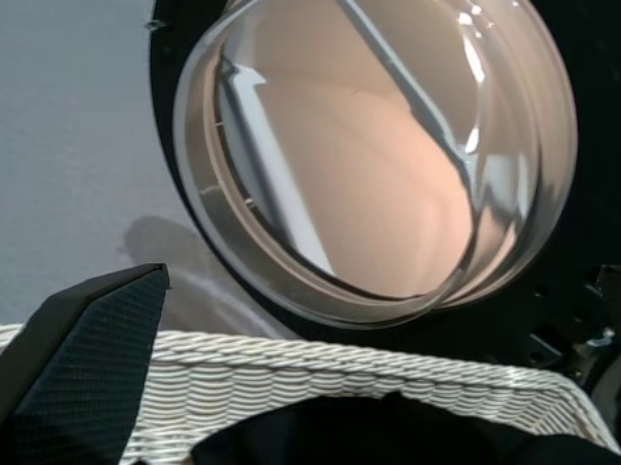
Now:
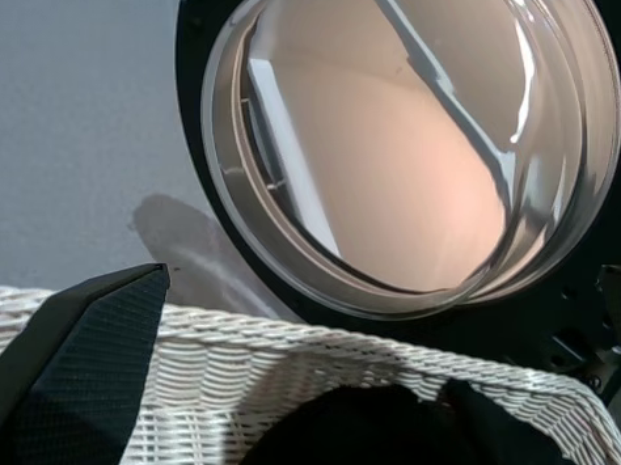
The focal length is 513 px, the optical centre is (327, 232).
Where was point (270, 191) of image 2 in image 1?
[248, 206]
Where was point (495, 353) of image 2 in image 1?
[476, 353]
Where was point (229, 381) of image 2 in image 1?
[214, 399]
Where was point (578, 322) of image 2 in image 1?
[553, 319]
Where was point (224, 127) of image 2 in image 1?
[199, 151]
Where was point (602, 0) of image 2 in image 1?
[544, 11]
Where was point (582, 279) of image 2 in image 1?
[552, 277]
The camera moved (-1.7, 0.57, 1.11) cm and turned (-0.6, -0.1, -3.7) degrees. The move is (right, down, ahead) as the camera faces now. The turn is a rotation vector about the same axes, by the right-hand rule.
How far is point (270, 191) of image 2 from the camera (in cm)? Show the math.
Same point in image 1: (248, 206)
Lens distortion: small
Without the rotation = (248, 206) rotated by (0.6, 0.1, 3.7) degrees = (251, 196)
Parallax in x = 251 - 270 = -19 px
Pixels from centre = 251 - 327 = -76 px
Depth = (focal length × move right - pixels from centre × move ahead) / parallax = (513 × (-1.7) - (-76) × 1.11) / (-19) = (-872.1 - (-84.36)) / (-19) = -787.74 / (-19) = 41.5 cm
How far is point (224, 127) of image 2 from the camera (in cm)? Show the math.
Same point in image 1: (199, 151)
Lens distortion: small
Without the rotation = (199, 151) rotated by (0.6, 0.1, 3.7) degrees = (205, 137)
Parallax in x = 205 - 224 = -19 px
Pixels from centre = 205 - 327 = -122 px
Depth = (focal length × move right - pixels from centre × move ahead) / parallax = (513 × (-1.7) - (-122) × 1.11) / (-19) = (-872.1 - (-135.42)) / (-19) = -736.68 / (-19) = 38.8 cm
